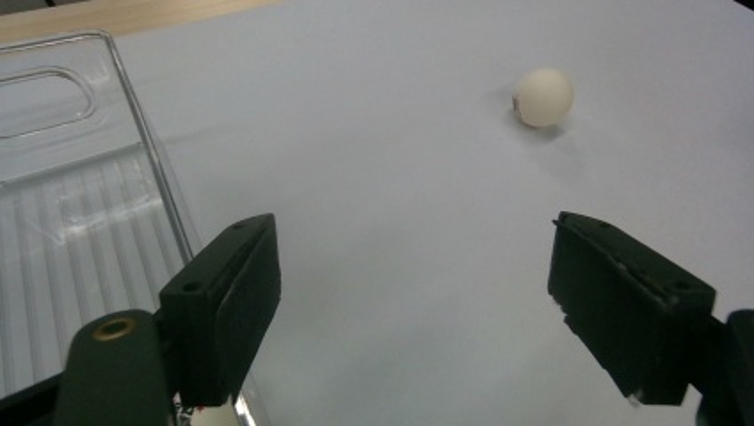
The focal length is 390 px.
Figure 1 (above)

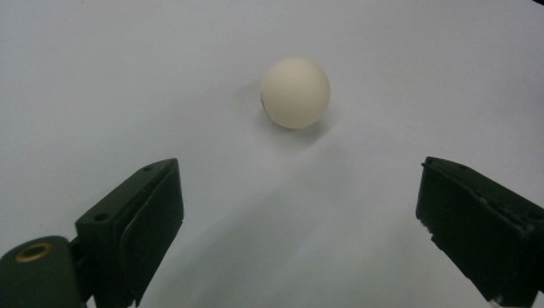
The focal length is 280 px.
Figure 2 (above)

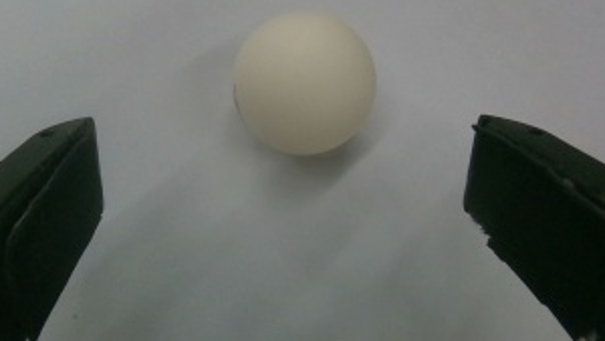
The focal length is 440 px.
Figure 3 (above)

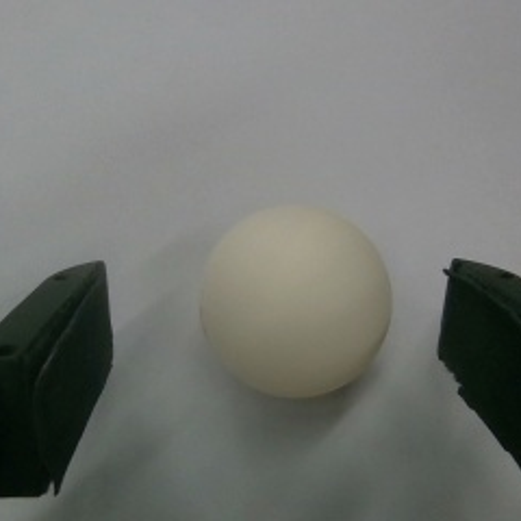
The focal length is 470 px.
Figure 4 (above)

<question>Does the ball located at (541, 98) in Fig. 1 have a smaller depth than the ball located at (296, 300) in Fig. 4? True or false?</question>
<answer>False</answer>
